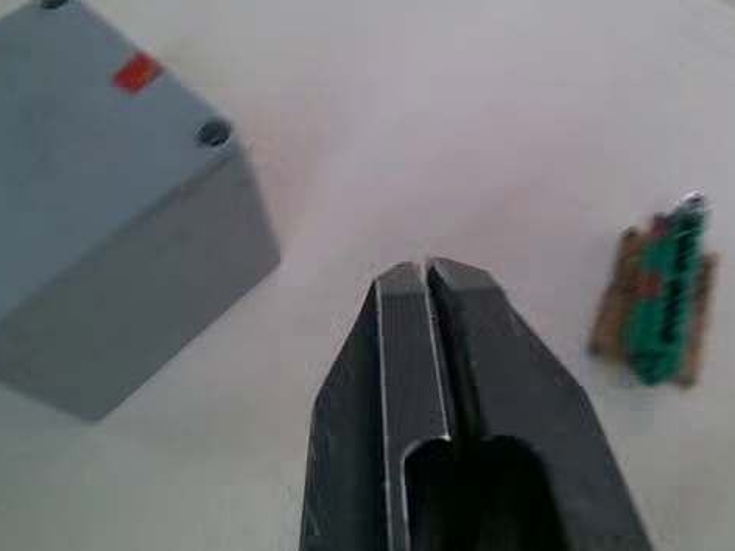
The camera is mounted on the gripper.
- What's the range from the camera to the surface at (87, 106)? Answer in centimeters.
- It's roughly 13.3 centimeters from the lens.
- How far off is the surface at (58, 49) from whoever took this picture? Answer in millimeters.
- 144 millimeters or so.
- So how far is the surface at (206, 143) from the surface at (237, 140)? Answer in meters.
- That's roughly 0.007 meters.
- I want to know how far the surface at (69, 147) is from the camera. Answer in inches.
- 5.0 inches from the camera.
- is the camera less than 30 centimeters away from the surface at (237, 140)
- Yes
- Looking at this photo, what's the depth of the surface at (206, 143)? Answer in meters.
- Roughly 0.132 meters from the viewpoint.
